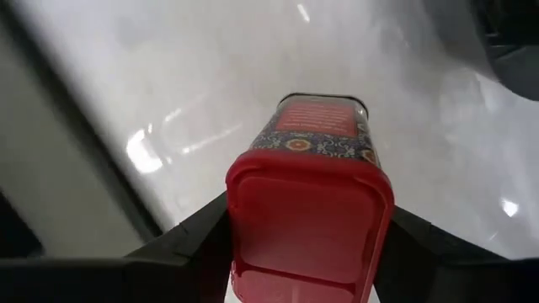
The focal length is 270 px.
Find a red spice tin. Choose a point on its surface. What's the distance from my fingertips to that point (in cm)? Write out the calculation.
Where the fingertips would meet: pixel (297, 201), depth ≈ 11.0 cm
Red spice tin: pixel (312, 203), depth ≈ 7.7 cm
Ahead = object depth - fingertip depth = 7.7 - 11.0 = -3.3 cm
Right of the fingertips ≈ 0.1 cm
Down from the fingertips ≈ -0.5 cm
Straight-line distance = √(ahead² + right² + down²) = √((-3.3)² + 0.1² + (-0.5)²) = 3.3 cm
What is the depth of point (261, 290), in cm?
9.3
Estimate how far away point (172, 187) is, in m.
0.27
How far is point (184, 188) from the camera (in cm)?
26.9
